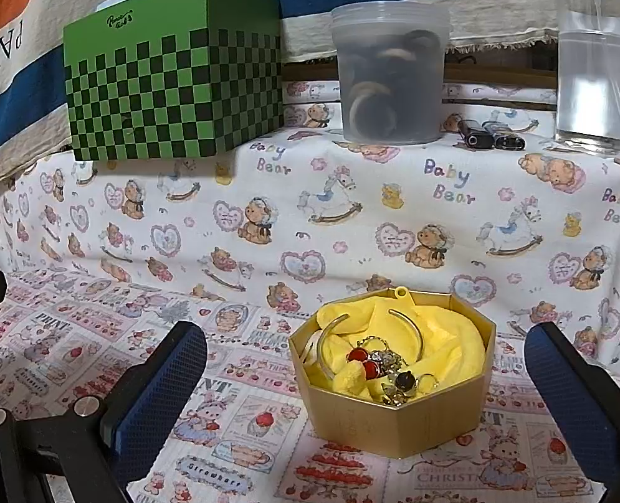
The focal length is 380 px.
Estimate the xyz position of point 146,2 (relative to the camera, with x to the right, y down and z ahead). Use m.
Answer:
(-0.133, -0.181, 0.226)

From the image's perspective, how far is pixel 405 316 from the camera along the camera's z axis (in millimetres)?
250

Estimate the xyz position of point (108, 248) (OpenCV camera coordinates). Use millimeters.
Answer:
(-216, 2, 368)

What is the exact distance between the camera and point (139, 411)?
0.229ft

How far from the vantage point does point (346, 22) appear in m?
0.234

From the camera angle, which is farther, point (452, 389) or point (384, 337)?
point (384, 337)

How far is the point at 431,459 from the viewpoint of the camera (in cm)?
17.7

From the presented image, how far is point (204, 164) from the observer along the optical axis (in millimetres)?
296

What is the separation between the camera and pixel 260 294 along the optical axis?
336mm

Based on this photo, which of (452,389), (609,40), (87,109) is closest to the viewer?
(452,389)

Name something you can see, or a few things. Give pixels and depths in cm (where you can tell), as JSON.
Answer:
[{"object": "clear plastic tub", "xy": [390, 81]}, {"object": "tan octagonal box", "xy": [398, 423], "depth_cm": 17.0}, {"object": "spray bottle", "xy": [596, 56], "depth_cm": 20.6}]

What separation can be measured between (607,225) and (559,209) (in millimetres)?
47

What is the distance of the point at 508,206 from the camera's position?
23.0 cm

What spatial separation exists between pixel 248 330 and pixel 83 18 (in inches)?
12.19

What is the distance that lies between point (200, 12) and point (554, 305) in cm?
33.9

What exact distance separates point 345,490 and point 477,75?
37.6cm

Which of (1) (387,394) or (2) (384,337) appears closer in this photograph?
(1) (387,394)

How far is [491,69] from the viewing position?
33.4 cm
